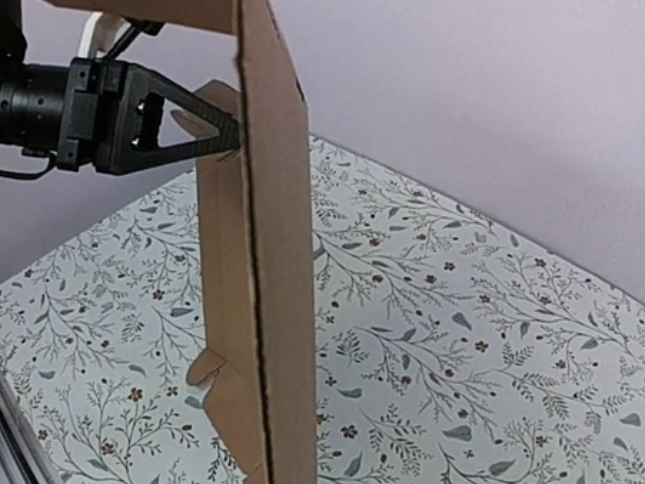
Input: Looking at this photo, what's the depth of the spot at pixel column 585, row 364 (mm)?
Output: The spot at pixel column 585, row 364 sits about 547 mm away.
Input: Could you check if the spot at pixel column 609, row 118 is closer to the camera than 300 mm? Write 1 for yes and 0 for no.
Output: 0
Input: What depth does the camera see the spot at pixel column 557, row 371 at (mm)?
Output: It's about 544 mm away.
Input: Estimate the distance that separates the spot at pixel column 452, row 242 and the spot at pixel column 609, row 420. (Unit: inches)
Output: Estimated: 13.6 in.
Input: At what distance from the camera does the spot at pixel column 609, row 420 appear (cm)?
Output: 48.7 cm or so.
